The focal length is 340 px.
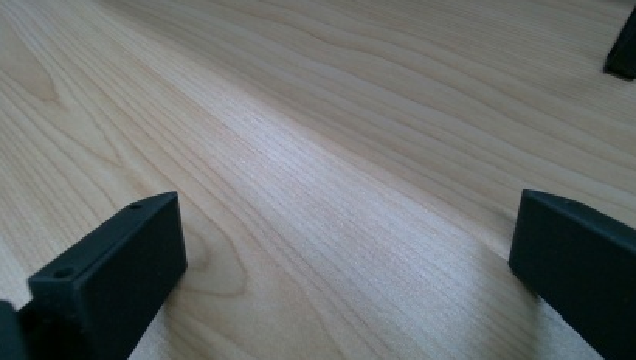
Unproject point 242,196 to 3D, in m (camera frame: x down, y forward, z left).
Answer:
(0.006, 0.129, 0.029)

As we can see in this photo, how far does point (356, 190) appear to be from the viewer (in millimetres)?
132

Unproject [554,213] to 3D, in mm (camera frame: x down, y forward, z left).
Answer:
(8, 78, -55)

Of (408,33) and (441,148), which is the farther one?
(408,33)

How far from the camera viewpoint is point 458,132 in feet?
0.504

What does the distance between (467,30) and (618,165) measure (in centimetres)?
11.6

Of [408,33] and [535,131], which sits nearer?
[535,131]

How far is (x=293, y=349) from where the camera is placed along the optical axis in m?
0.097

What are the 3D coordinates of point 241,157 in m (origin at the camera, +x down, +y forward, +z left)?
(-0.010, 0.142, 0.033)

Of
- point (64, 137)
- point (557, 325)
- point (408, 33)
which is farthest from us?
point (408, 33)

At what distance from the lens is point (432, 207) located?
0.128m

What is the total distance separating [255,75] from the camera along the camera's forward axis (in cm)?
17.9

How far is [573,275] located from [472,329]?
0.121ft

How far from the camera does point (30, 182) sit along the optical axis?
130 mm

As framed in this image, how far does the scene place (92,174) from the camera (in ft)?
0.437

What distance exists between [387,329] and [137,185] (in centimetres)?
10.5

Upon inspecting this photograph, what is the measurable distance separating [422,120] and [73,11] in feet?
0.789

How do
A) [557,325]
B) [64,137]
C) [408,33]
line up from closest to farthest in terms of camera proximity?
[557,325] < [64,137] < [408,33]

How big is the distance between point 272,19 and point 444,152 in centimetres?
14.5

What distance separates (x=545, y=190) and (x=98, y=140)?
7.47 inches

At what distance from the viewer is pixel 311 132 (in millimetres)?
152

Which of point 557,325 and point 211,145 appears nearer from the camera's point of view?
point 557,325

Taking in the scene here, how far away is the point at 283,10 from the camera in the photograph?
226 millimetres
